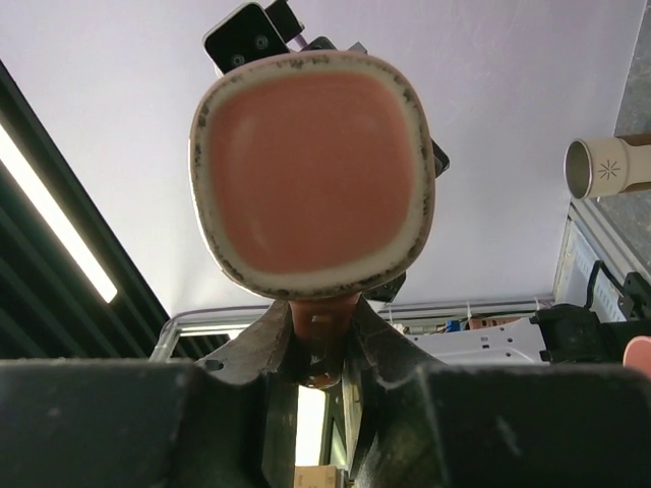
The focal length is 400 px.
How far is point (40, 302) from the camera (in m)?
1.92
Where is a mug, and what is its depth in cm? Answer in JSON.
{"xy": [606, 167], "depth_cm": 46.0}
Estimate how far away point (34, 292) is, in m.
1.89
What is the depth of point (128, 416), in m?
0.03
